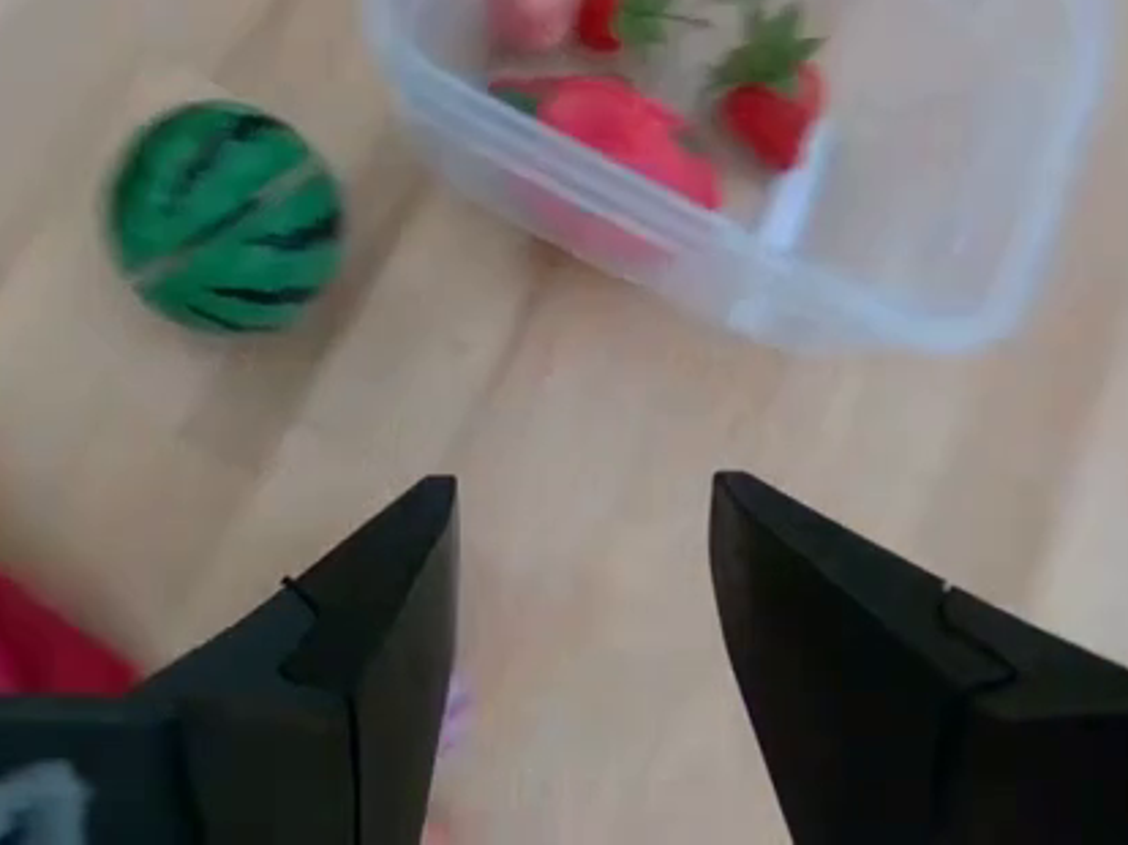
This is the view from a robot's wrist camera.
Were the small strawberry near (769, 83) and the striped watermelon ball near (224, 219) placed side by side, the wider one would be the striped watermelon ball.
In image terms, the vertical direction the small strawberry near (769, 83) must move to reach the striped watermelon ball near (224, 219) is down.
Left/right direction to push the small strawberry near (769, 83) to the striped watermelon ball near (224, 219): left.
